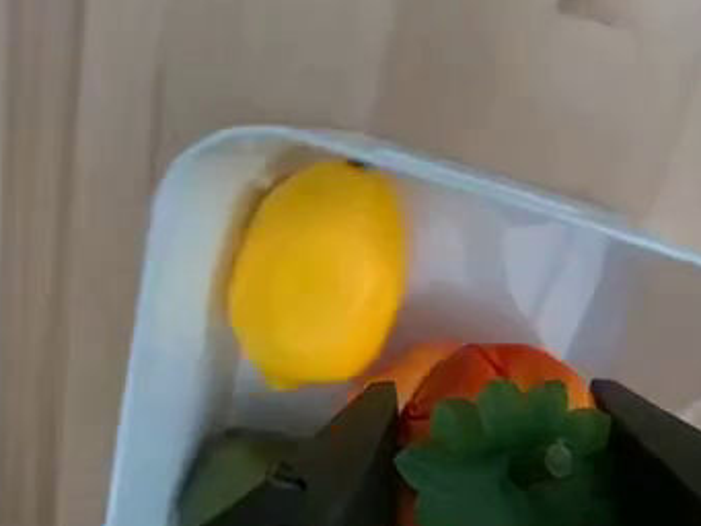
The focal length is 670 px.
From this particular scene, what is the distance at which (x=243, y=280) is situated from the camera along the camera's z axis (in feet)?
0.623

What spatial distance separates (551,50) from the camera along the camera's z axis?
0.201 metres

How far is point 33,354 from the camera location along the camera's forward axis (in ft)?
0.850

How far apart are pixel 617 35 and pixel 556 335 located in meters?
0.098

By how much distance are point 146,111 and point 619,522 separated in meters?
0.194

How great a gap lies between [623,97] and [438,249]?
7.5 centimetres

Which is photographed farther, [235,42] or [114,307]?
[114,307]

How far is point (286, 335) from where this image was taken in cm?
18.6

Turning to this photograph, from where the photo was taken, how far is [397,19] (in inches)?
8.13

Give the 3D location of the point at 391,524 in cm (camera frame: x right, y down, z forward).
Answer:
(0.5, 3.2, 7.9)

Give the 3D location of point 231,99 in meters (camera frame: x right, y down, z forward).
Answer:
(-0.037, -0.052, 0.221)

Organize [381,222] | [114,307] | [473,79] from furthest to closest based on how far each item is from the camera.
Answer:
[114,307] → [473,79] → [381,222]

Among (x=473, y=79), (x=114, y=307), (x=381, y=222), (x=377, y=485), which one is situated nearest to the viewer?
(x=377, y=485)

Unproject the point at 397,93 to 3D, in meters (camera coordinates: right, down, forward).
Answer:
(0.015, -0.053, 0.212)

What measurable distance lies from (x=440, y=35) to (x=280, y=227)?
7.8cm

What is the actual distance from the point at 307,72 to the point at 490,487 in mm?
161

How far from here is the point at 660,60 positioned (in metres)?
0.197

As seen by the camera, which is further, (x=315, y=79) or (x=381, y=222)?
(x=315, y=79)

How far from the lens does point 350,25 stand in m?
0.209

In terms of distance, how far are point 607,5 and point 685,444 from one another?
0.526 ft

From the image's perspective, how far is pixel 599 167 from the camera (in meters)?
0.208

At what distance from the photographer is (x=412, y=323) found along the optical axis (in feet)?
0.753

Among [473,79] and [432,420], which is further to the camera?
[473,79]
